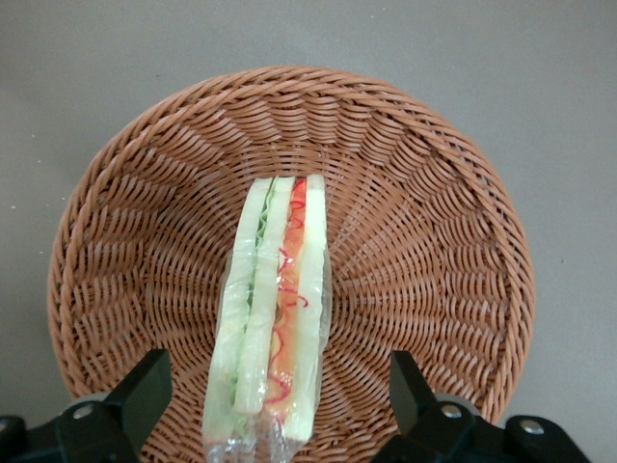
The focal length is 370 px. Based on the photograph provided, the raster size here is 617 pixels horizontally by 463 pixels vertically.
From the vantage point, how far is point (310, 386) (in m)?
0.166

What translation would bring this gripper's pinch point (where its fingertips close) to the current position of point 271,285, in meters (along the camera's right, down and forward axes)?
(-0.008, -0.028, 0.025)

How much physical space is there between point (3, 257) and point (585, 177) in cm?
42.8

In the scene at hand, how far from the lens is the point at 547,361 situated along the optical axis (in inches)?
11.59

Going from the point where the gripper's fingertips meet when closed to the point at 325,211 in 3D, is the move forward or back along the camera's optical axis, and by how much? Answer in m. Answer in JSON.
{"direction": "forward", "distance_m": 0.055}

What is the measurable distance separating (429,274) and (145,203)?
19.9 centimetres

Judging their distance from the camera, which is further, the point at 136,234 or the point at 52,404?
the point at 52,404

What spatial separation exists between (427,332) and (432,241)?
6.7 cm

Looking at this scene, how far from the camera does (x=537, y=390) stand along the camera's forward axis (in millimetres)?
298

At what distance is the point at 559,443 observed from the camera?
0.091m

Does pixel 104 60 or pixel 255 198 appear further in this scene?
pixel 104 60

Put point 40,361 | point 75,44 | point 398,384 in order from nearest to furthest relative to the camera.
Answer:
point 398,384, point 75,44, point 40,361

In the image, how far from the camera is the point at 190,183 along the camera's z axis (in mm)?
254

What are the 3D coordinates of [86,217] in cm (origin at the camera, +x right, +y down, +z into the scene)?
(-12.9, -1.1, 21.2)

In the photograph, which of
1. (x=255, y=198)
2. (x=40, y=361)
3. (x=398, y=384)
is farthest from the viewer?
(x=40, y=361)

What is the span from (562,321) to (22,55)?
0.433 m

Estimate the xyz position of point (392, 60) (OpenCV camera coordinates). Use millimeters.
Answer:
(56, -121, 255)

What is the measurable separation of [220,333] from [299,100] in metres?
0.134

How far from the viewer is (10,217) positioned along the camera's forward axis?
26.6cm

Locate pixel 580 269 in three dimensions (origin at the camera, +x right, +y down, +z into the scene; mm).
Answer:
(205, 25, 283)

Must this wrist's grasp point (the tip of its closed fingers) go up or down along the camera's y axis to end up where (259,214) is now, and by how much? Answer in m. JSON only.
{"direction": "up", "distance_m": 0.065}

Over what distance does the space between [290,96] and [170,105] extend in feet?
0.218

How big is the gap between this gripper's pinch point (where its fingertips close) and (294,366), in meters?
0.008

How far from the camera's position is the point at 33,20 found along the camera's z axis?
9.67 inches

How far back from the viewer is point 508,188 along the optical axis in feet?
0.890

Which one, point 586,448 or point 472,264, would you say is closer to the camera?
point 472,264

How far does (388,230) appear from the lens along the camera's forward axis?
0.259 m
